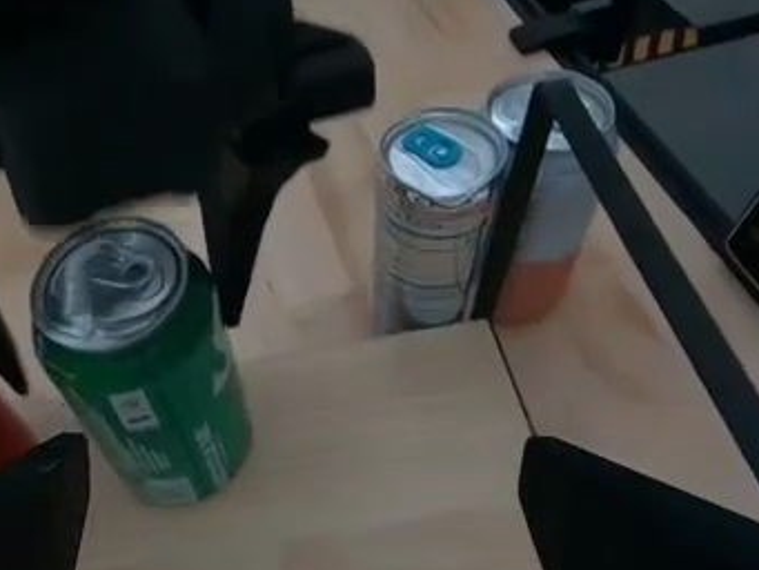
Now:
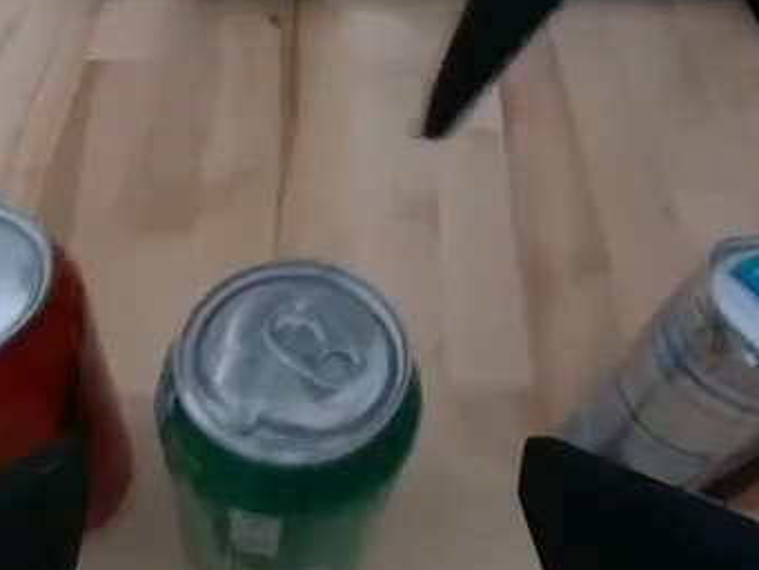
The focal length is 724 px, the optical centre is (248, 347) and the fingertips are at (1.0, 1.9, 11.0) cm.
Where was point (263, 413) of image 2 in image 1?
[102, 321]
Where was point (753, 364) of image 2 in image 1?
[427, 204]
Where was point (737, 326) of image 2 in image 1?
[410, 184]
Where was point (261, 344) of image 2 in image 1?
[86, 280]
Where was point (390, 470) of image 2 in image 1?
[205, 324]
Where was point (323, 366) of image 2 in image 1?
[130, 276]
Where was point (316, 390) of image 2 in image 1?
[131, 292]
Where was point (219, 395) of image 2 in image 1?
[70, 321]
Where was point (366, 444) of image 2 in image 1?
[174, 308]
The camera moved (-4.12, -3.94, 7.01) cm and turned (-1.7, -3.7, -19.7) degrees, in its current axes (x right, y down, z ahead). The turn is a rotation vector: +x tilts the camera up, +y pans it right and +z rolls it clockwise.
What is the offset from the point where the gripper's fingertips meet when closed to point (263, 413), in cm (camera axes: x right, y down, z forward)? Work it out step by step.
Match in image 1: (102, 321)
Lens distortion: small
Corrected for the turn = (102, 321) rotated by (1.7, 3.7, 19.7) degrees = (170, 261)
Parallax in y = 261 - 413 = -152 px
Pixels from centre = 261 - 347 = -86 px
Depth = (focal length × move down - pixels from centre × move ahead) / parallax = (724 × (-3.94) - (-86) × 7.01) / (-152) = (-2852.56 - (-602.86)) / (-152) = -2249.7 / (-152) = 14.8 cm
Right of the camera = (x - centre x) × depth / focal length = (263 - 248) × 14.8 / 724 = 0.3 cm
Down from the camera = (y - centre y) × depth / focal length = (413 - 347) × 14.8 / 724 = 1.3 cm
Offset = (right, down, depth) - fingertips = (0.3, 1.3, 14.8) - (1.0, 1.9, 11.0) = (-0.7, -0.6, 3.8) cm
Between the fingers? no
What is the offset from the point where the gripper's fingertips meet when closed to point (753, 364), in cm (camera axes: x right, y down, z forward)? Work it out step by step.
Match in image 1: (427, 204)
Lens distortion: small
Corrected for the turn = (427, 204) rotated by (1.7, 3.7, 19.7) degrees = (520, 258)
Parallax in x = 520 - 753 = -233 px
Pixels from centre = 520 - 248 = 272 px
Depth = (focal length × move right - pixels from centre × move ahead) / parallax = (724 × (-4.12) - 272 × 7.01) / (-233) = (-2982.88 - 1906.72) / (-233) = -4889.6 / (-233) = 21.0 cm
Right of the camera ≈ 14.9 cm
Down from the camera ≈ 0.5 cm
Offset = (right, down, depth) - fingertips = (14.9, 0.5, 21.0) - (1.0, 1.9, 11.0) = (13.9, -1.4, 10.0) cm
Between the fingers? no
